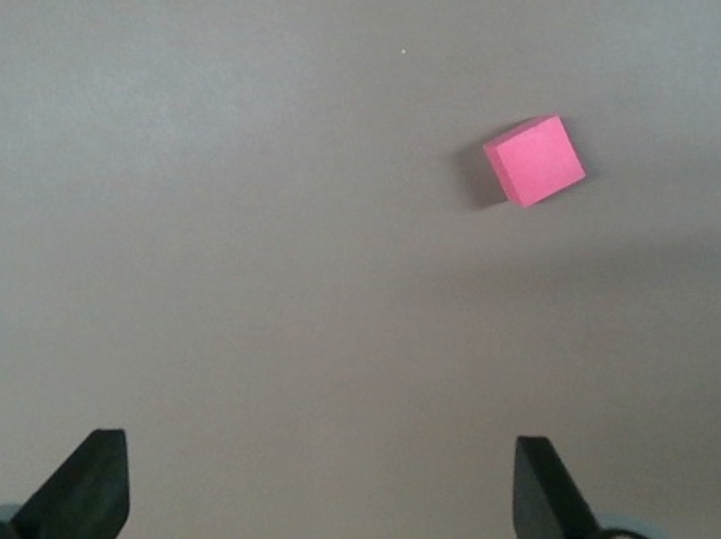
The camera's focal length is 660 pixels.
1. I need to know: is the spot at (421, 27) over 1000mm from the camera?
no
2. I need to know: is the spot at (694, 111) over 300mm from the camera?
yes
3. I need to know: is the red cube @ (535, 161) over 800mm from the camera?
no
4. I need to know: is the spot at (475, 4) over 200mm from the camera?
yes
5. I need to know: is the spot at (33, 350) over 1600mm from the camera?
no
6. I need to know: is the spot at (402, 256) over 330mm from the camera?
yes
